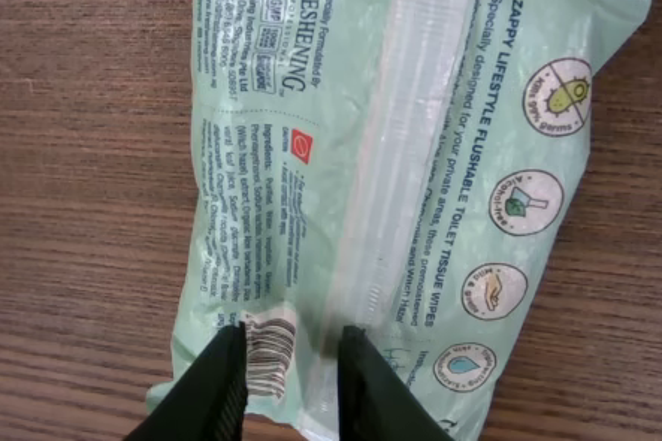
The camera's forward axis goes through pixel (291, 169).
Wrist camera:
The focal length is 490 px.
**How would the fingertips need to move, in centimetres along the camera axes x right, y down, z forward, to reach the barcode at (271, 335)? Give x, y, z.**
(-0.4, 0.1, 1.1)

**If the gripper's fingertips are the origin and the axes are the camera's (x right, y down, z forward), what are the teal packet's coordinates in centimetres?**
(1.9, -5.6, -1.4)

